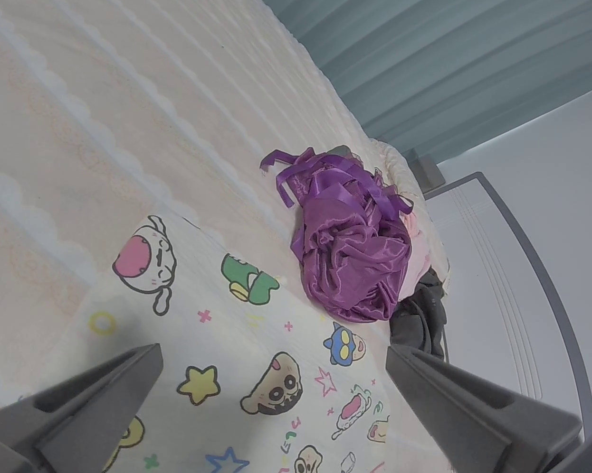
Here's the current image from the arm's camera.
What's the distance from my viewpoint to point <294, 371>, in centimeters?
15.7 centimeters
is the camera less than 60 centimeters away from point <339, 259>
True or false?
true
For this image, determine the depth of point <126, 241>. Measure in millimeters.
132 millimeters
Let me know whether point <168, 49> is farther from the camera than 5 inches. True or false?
true
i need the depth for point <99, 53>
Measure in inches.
5.6 inches
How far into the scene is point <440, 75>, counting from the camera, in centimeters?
111.1 centimeters
